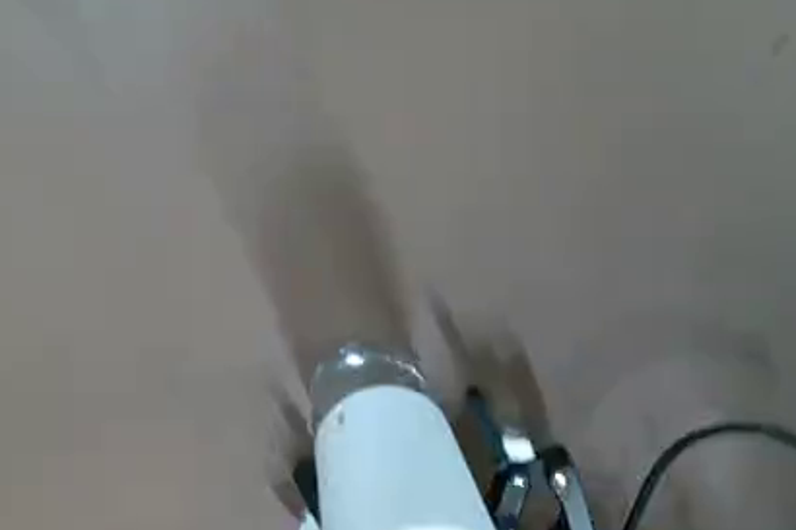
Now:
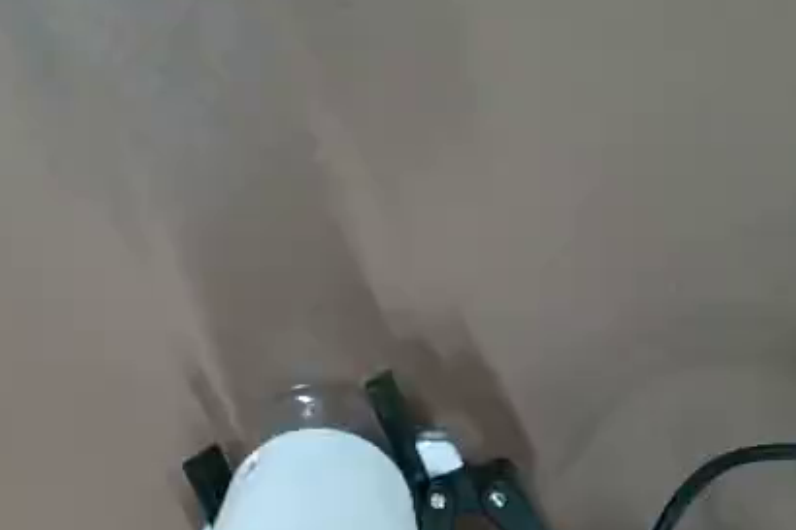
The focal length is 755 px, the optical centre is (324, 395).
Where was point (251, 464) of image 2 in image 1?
[338, 419]
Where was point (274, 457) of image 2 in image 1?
[355, 409]
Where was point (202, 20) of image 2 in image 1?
[264, 70]
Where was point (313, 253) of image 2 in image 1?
[356, 246]
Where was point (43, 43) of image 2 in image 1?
[136, 94]
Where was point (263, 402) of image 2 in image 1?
[320, 363]
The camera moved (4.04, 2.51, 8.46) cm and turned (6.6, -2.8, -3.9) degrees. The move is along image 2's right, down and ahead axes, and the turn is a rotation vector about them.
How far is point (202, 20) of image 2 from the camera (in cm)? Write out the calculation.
In image 1: (264, 70)
Lens distortion: small
Without the rotation = (264, 70) rotated by (-6.6, 2.8, 3.9) degrees = (321, 167)
Shift in y = 167 - 20 = 147 px
Pixels from centre = 167 - 395 = -228 px
Depth = (focal length * move down - pixels from centre * move ahead) / shift = (755 * 2.51 - (-228) * 8.46) / 147 = (1895.05 - (-1928.88)) / 147 = 3823.93 / 147 = 26.0 cm
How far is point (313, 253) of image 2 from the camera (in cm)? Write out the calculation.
In image 1: (356, 246)
Lens distortion: small
Without the rotation = (356, 246) rotated by (-6.6, 2.8, 3.9) degrees = (399, 338)
Shift in x = 399 - 313 = 86 px
Pixels from centre = 399 - 324 = 75 px
Depth = (focal length * move right - pixels from centre * move ahead) / shift = (755 * 4.04 - 75 * 8.46) / 86 = (3050.2 - 634.5) / 86 = 2415.7 / 86 = 28.1 cm
